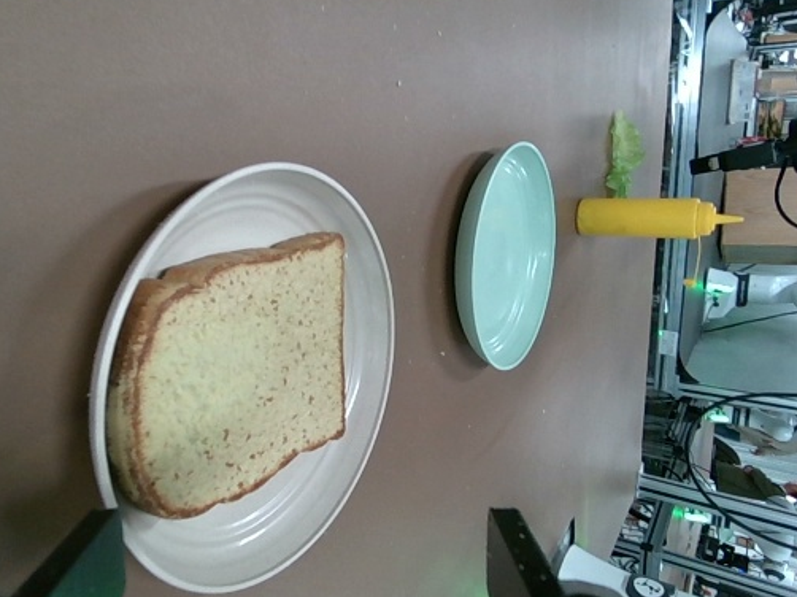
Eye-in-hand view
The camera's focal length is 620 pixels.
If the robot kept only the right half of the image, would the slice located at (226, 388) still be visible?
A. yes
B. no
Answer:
B. no
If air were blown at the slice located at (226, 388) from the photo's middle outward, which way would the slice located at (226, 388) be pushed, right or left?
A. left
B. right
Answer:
A. left
